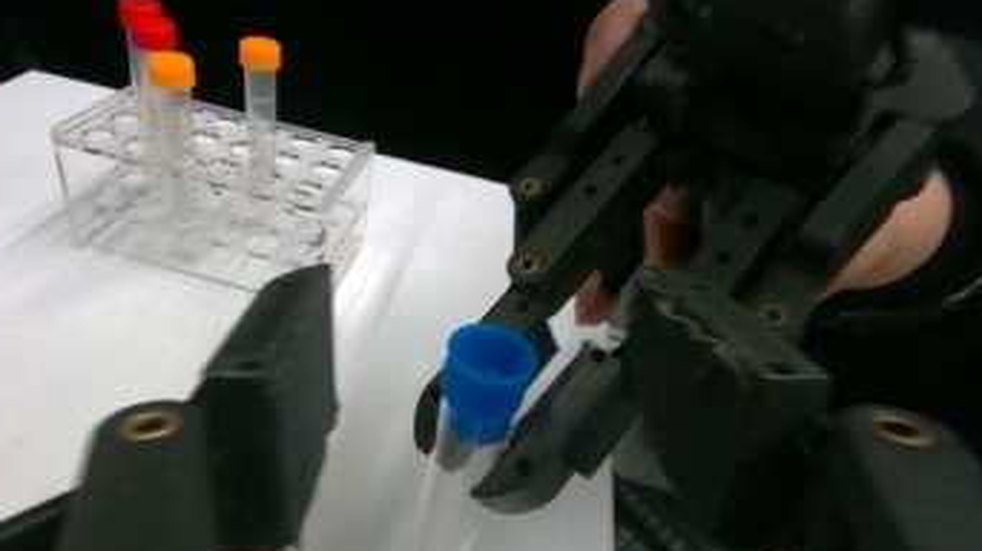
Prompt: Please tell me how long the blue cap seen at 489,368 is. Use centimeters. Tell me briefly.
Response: 2.3 centimeters end to end.

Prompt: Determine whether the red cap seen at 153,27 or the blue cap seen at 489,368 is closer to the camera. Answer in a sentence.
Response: The closer one is the blue cap.

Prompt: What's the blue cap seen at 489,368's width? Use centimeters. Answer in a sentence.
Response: It's about 1.5 centimeters across.

